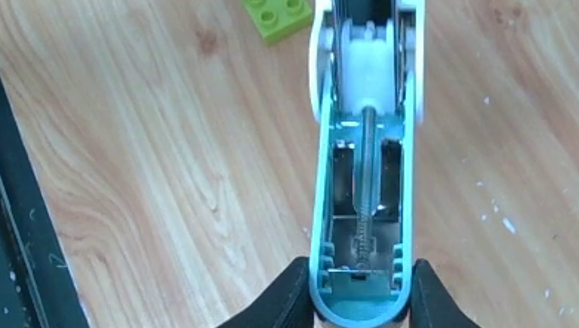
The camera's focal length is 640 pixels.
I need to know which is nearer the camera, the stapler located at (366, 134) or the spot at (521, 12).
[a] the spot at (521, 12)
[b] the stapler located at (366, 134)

b

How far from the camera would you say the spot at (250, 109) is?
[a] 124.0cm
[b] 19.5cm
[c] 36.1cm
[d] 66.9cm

c

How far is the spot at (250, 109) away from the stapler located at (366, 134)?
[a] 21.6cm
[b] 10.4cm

a

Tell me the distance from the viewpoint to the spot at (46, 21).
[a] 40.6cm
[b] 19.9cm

a

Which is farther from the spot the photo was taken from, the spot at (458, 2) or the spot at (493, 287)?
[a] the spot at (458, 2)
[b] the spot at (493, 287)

a

